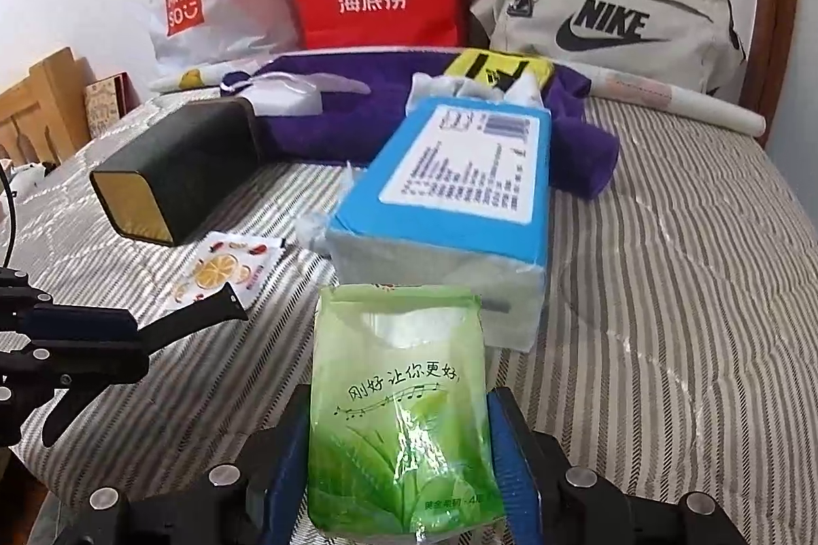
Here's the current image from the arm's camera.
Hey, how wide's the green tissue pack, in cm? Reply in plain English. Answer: 4.6 centimeters, roughly.
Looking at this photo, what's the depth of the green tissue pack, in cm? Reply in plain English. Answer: Somewhere near 9.8 centimeters.
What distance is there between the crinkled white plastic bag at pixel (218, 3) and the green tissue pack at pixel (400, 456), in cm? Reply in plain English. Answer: Somewhere around 61.2 centimeters.
